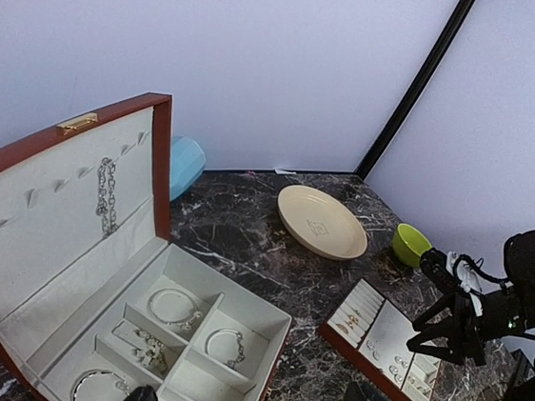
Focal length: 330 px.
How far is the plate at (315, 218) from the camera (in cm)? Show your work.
Real size ≈ 19.6 cm
Edges: (279, 195), (364, 252)
Size in pixels = √((364 − 279)² + (252 − 195)²) = 102 px
Distance = focal length × real size ÷ size in pixels = 330 × 19.6 ÷ 102 = 63.4 cm
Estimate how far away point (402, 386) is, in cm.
39.0
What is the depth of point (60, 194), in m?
0.21
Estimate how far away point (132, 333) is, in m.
0.33
